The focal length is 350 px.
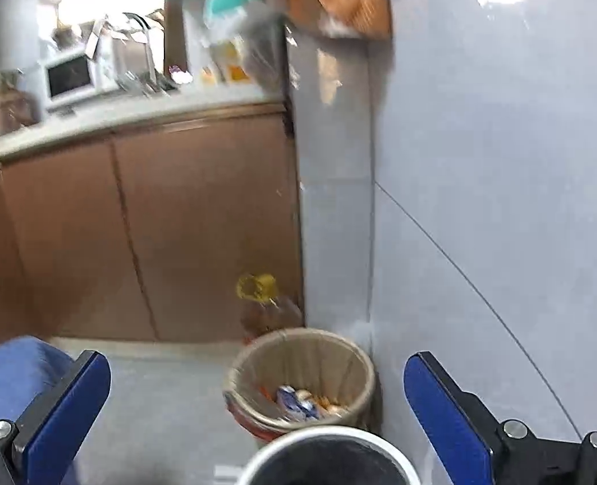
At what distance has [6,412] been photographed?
0.946 ft

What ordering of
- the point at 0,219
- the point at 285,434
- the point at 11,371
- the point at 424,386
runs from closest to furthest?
1. the point at 424,386
2. the point at 11,371
3. the point at 285,434
4. the point at 0,219

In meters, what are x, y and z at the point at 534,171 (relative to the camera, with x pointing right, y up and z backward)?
(0.158, 0.048, -0.192)

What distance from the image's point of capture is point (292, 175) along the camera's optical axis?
0.841m

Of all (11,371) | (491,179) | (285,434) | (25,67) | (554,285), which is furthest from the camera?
(25,67)

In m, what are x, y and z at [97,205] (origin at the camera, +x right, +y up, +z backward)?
(-0.548, 0.106, -0.851)

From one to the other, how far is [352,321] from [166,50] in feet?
3.918

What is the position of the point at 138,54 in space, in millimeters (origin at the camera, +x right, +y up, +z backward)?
(-650, 809, -1231)

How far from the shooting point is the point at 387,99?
50.1 cm

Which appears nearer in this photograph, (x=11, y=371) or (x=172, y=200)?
(x=11, y=371)

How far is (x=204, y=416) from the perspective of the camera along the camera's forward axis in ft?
2.844

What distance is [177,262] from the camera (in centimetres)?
92.2

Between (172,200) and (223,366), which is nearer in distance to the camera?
(172,200)

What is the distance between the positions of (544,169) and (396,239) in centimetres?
37.3

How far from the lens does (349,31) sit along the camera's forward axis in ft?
1.491

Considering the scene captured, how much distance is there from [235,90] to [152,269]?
535 millimetres

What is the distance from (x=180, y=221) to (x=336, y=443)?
65.8 cm

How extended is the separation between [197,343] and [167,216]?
41.7cm

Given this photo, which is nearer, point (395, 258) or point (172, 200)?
point (395, 258)

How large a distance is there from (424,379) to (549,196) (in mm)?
159

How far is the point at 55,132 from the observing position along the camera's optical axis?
29.79 inches

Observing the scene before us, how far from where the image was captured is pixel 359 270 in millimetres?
745

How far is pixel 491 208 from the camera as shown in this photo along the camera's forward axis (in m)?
0.257
